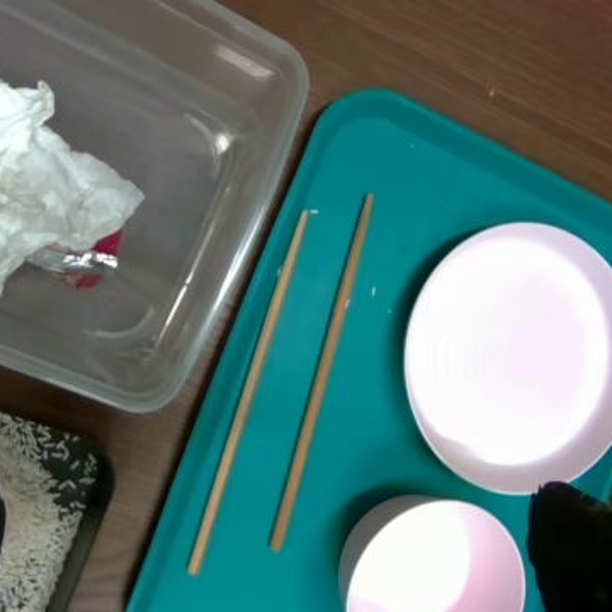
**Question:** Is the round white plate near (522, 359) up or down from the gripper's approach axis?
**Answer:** down

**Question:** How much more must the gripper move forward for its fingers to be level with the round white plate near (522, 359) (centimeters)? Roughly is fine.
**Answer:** 27

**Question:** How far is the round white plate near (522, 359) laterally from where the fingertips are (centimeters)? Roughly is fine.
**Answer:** right by 18

